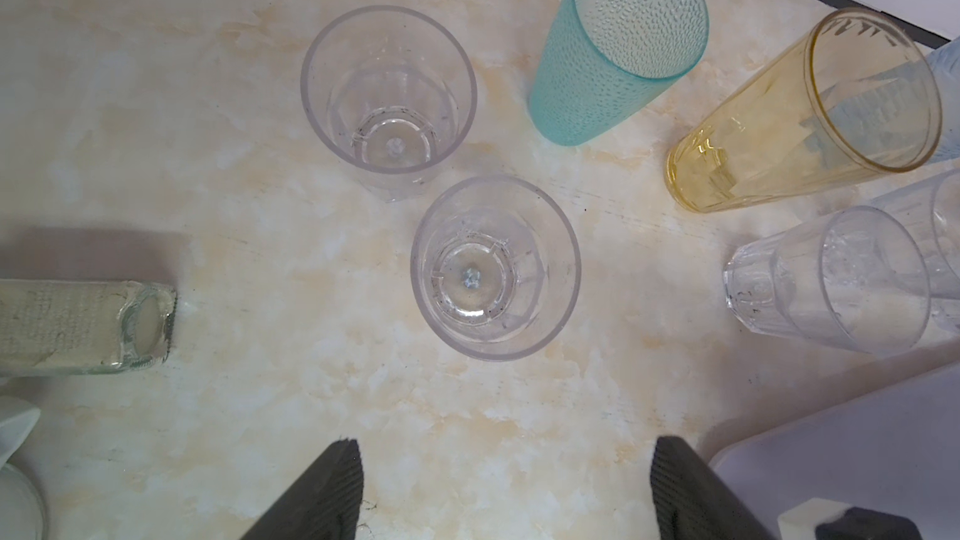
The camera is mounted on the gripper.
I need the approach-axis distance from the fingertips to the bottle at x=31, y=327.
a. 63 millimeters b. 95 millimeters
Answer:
b. 95 millimeters
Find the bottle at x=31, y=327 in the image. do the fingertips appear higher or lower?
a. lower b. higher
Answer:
a. lower
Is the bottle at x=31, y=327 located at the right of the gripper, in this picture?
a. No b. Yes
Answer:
a. No
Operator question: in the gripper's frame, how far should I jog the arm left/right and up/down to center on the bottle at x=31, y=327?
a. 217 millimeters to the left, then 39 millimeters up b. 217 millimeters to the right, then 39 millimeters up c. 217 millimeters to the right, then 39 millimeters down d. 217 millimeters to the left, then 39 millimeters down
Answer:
d. 217 millimeters to the left, then 39 millimeters down
